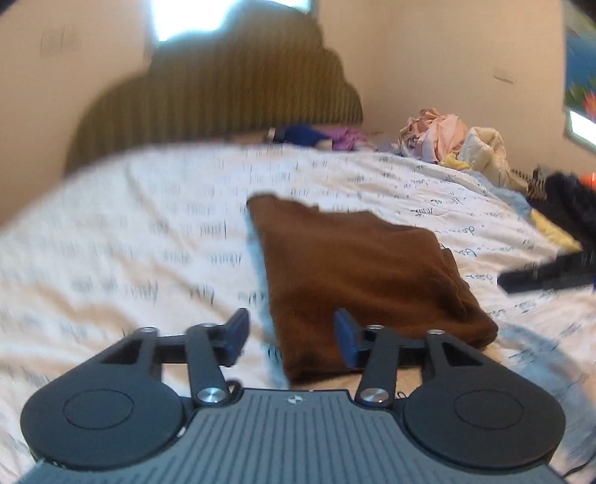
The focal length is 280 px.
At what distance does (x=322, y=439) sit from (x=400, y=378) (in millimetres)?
173

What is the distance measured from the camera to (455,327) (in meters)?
0.19

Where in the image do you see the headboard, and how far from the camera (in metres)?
[238, 89], 1.131 metres

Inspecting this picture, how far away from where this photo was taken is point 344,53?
1637mm

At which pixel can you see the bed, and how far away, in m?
(148, 231), 0.332 m

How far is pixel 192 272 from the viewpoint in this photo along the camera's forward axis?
275 millimetres

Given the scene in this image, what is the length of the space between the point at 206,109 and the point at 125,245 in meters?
0.99

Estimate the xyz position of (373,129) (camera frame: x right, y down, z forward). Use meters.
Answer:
(0.665, -1.004, 2.096)

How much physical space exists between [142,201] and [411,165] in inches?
24.50

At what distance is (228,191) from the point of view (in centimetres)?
46.2

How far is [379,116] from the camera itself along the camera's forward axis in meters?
2.02

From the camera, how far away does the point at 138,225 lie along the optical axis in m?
0.34

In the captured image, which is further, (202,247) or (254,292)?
(202,247)

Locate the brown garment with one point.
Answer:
(357, 268)

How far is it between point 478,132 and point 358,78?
1494 mm

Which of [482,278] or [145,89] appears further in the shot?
[145,89]

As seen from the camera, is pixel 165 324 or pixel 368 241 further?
pixel 368 241

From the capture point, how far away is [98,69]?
0.65 meters

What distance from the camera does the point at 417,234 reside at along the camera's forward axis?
29.1cm

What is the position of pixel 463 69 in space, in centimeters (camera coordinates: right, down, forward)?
(123.2, -131.1, 140.9)
